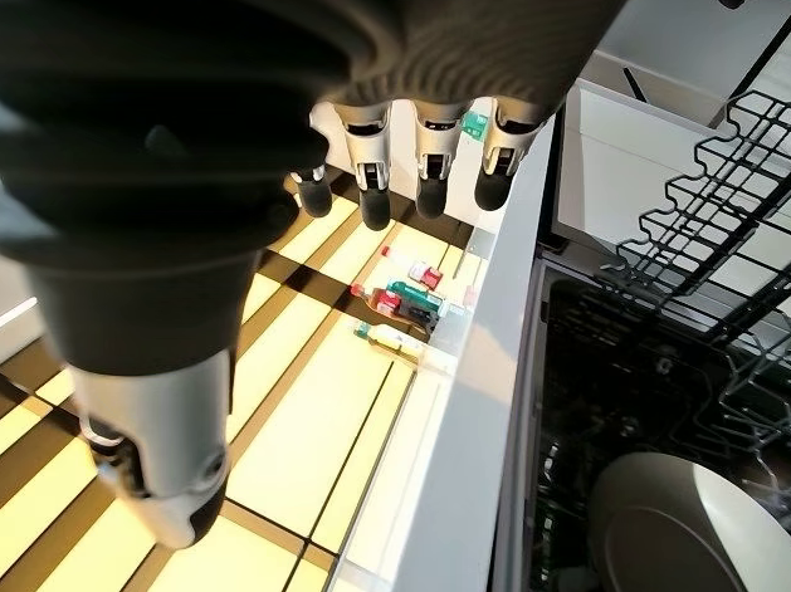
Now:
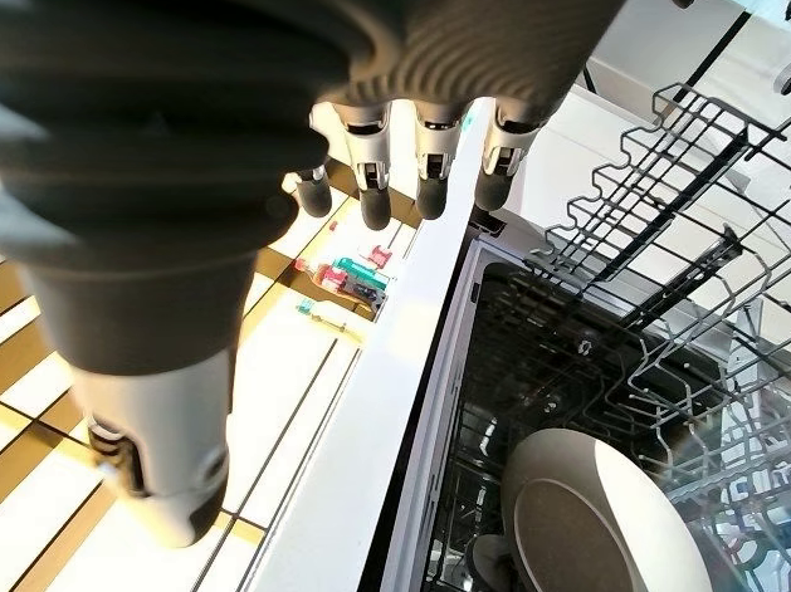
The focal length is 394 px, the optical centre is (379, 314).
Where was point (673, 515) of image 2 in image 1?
[789, 544]
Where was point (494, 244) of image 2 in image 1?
[559, 262]
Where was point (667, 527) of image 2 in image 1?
[782, 555]
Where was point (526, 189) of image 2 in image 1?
[587, 203]
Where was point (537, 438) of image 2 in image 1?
[624, 463]
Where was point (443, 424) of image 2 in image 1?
[530, 448]
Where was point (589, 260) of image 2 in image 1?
[665, 274]
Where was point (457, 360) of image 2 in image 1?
[535, 381]
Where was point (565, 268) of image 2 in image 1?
[638, 283]
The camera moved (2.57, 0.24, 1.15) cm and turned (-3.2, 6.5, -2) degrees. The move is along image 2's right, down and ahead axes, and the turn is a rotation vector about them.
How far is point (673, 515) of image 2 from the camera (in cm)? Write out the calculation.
Match in image 1: (789, 544)
Lens distortion: too large to triangulate
Estimated depth: about 27.3 cm
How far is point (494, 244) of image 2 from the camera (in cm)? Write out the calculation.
Match in image 1: (559, 262)
Lens distortion: small
With the camera's turn undone = (559, 262) rotated by (3.2, -6.5, 2) degrees = (511, 248)
Disparity in x = 511 - 494 = 17 px
Pixels from centre = 511 - 379 = 132 px
Depth = (focal length * move right - pixels from centre * move ahead) / disparity = (394 * 2.57 - 132 * 1.15) / 17 = (1012.58 - 151.8) / 17 = 860.78 / 17 = 50.6 cm
